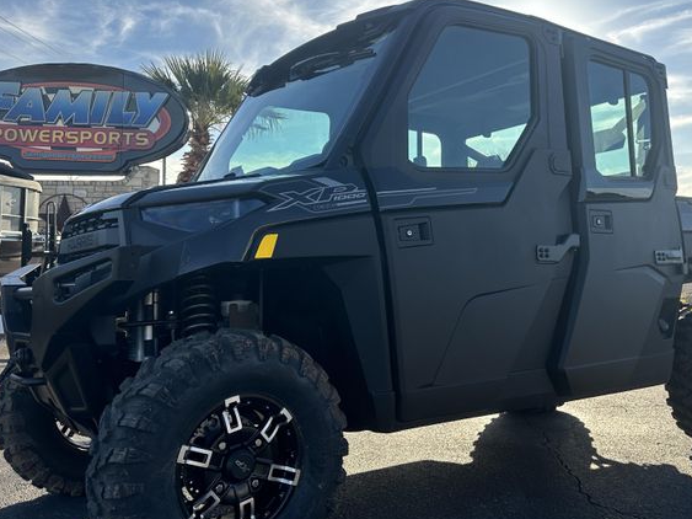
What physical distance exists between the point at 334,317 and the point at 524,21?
1919 millimetres

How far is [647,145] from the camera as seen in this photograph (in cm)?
444

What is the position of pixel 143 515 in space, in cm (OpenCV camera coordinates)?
(-71, 90, 260)

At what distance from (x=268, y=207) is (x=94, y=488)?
3.98 ft

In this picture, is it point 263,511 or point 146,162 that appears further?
point 146,162

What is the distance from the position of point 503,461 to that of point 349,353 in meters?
1.99

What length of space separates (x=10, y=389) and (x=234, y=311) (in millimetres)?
1615

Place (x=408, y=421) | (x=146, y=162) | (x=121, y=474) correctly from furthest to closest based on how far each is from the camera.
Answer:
1. (x=146, y=162)
2. (x=408, y=421)
3. (x=121, y=474)

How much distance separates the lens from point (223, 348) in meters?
2.81

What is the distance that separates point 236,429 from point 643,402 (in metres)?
4.98

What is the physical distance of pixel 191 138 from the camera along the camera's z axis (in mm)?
20563

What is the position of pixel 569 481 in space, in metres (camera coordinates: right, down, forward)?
(1.33, 1.32, 4.22)

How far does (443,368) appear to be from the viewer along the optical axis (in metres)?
3.33

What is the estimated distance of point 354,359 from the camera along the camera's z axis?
3.17 m

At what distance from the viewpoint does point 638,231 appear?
4.12 meters

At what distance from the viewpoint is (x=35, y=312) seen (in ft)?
9.83

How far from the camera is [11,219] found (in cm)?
1146

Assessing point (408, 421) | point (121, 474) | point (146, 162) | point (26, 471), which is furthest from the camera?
point (146, 162)

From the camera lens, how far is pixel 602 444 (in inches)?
198

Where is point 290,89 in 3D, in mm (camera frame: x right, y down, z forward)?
(-300, -931, 3900)

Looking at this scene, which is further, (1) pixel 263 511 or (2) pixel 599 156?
(2) pixel 599 156

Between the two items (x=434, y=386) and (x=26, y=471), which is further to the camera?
(x=26, y=471)

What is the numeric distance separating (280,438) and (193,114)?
749 inches
